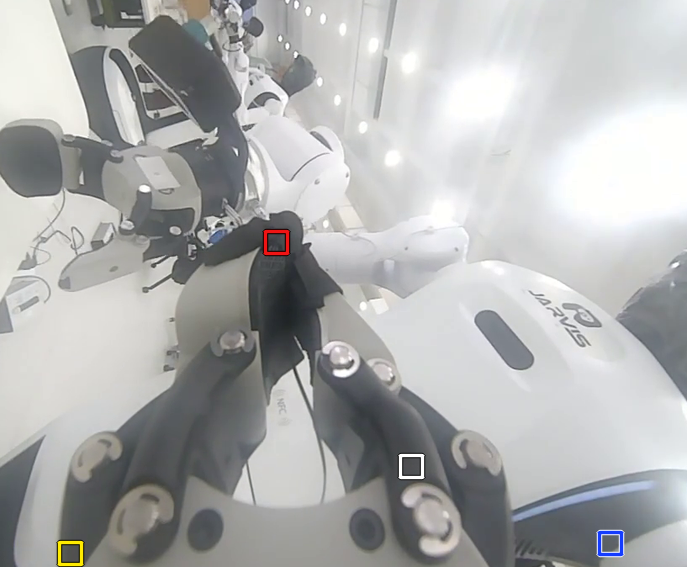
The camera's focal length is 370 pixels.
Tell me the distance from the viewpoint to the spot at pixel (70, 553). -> 6 cm
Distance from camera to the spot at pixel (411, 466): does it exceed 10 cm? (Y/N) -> N
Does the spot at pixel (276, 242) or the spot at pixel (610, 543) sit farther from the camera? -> the spot at pixel (610, 543)
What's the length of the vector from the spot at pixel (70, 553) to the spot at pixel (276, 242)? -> 9 cm
